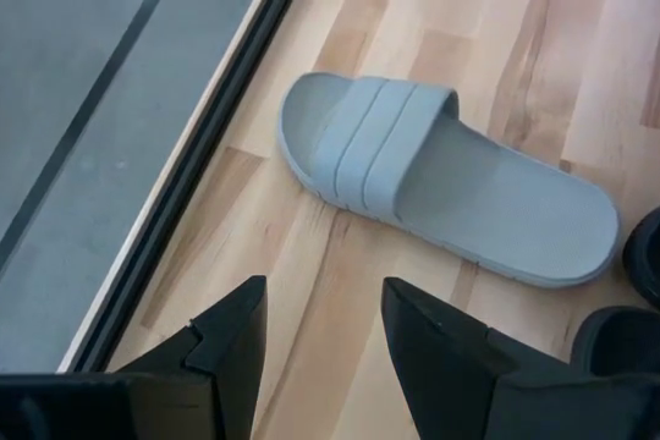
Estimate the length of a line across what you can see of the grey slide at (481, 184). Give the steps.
Actual size ≈ 25.3 cm
Edges: (282, 102), (616, 240)
Size in pixels = sqrt((616 - 282)^2 + (240 - 102)^2) = 361 px
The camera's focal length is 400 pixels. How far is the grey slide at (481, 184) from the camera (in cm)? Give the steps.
Distance from the camera = focal length * actual size / size in pixels = 400 * 25.3 / 361 = 28.0 cm
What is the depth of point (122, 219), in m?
1.358
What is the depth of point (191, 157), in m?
0.350
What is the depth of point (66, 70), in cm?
167.3
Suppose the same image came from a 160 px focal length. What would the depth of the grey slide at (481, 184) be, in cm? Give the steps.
Distance from the camera = focal length * actual size / size in pixels = 160 * 25.3 / 361 = 11.2 cm
